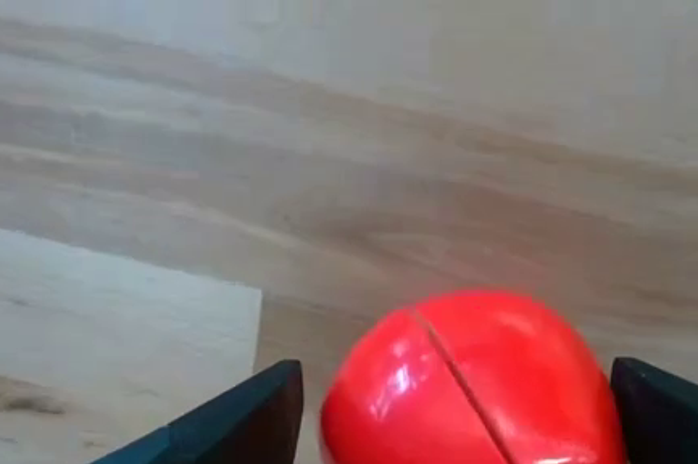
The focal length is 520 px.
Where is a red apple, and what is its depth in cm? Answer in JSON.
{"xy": [476, 427], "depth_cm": 8.5}
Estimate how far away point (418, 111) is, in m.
0.120
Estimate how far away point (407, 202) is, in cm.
12.6
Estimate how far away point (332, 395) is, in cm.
9.7
